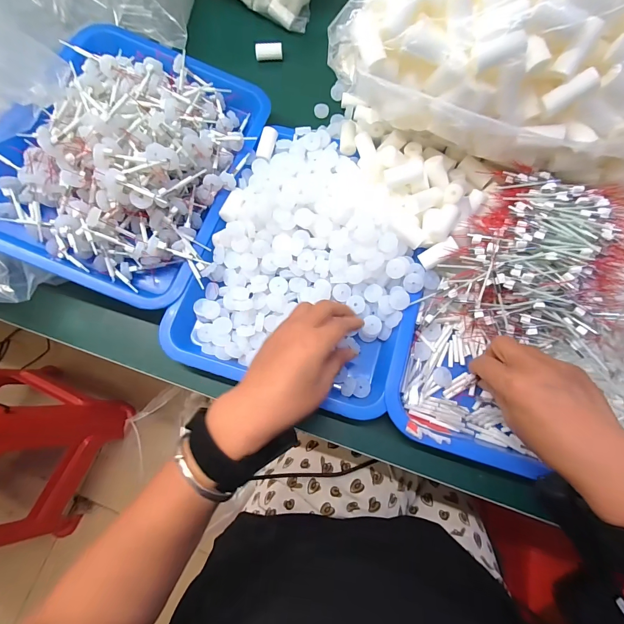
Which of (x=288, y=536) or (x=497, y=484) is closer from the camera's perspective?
(x=497, y=484)

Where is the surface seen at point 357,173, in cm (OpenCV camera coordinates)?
(5.6, -16.8, 40.1)

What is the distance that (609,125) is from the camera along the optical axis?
30.8 centimetres

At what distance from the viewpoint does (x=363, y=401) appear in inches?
13.80

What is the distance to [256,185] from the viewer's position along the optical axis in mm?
400

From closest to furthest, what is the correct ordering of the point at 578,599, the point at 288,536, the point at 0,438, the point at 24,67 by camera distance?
the point at 288,536, the point at 24,67, the point at 578,599, the point at 0,438

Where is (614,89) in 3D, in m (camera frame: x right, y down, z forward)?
(0.261, -0.192, 0.286)

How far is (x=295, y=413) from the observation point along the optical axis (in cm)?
26.8

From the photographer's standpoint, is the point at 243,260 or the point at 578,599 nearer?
the point at 243,260

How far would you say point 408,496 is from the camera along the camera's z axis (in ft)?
1.48

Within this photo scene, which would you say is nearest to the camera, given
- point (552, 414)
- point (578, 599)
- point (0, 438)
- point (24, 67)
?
point (552, 414)

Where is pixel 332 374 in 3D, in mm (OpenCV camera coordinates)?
(19, 57, 304)

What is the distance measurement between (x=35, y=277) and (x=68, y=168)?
0.14m

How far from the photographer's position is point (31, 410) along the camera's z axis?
2.571 ft

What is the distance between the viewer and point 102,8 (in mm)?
444

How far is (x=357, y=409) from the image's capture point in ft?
1.10

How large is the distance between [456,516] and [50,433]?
934mm

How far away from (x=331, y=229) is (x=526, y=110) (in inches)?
8.53

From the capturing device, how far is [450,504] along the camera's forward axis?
18.58 inches

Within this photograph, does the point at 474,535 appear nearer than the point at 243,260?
No

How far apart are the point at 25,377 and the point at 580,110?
1.37m

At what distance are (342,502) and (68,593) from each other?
0.27m

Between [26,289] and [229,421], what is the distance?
30.5cm
